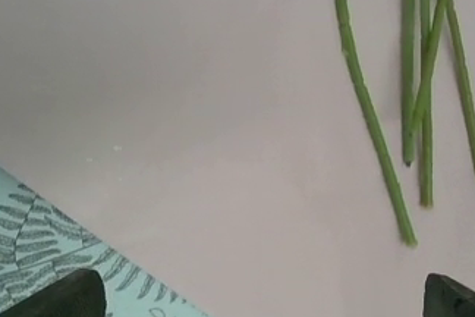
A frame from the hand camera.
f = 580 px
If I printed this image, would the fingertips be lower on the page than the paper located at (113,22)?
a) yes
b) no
a) yes
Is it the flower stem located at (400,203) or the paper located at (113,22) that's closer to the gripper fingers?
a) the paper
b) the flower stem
a) the paper
